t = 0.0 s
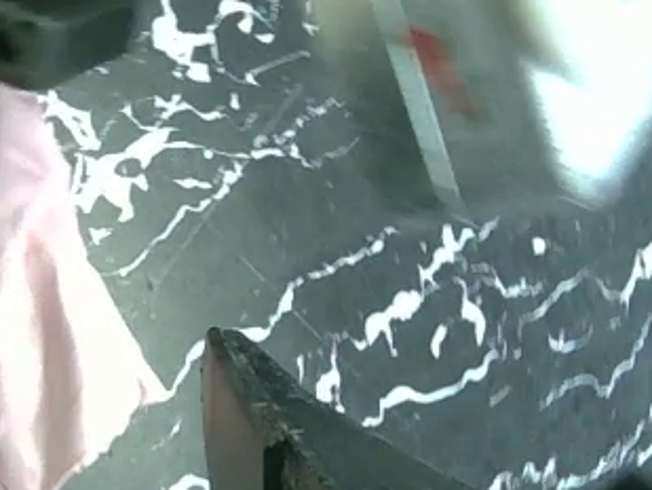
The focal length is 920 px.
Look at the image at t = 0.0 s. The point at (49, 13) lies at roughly 10.6 centimetres from the camera.
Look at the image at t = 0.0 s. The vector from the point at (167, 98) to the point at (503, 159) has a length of 18.9 centimetres.
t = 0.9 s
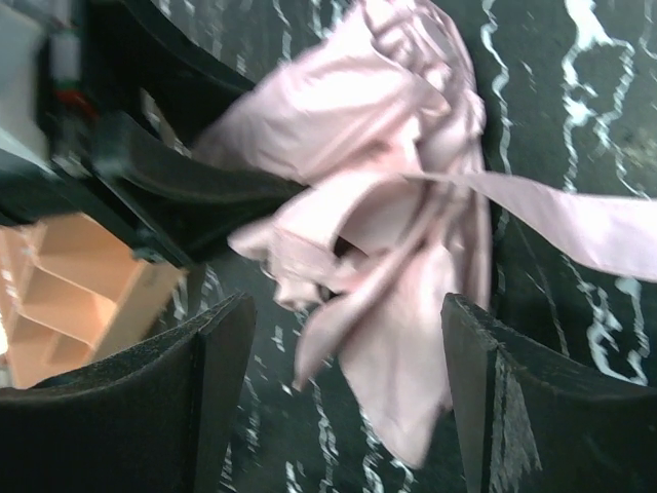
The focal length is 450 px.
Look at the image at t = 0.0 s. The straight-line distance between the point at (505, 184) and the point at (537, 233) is 28.5 centimetres.
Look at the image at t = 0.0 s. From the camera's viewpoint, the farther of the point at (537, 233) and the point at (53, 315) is the point at (537, 233).
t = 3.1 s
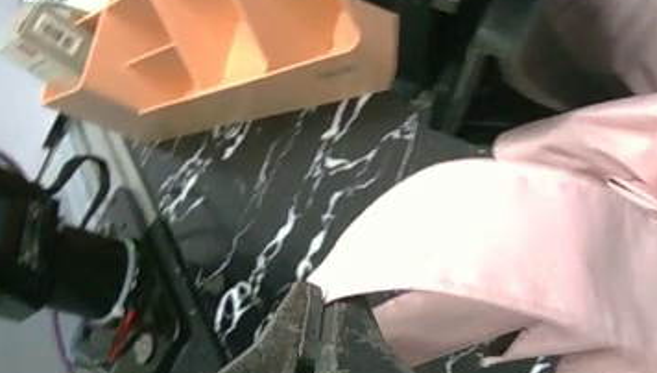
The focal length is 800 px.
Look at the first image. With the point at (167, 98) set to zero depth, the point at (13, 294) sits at -10.6 centimetres.
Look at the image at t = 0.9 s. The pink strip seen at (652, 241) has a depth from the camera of 14.9 centimetres.
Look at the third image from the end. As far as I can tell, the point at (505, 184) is 10.6 centimetres from the camera.
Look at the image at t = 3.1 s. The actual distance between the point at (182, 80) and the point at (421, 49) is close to 36.0 centimetres.
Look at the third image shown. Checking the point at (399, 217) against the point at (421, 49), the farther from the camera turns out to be the point at (421, 49).
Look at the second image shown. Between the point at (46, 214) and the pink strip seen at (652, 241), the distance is 23.7 centimetres.
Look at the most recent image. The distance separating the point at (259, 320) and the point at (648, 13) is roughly 29.1 centimetres.
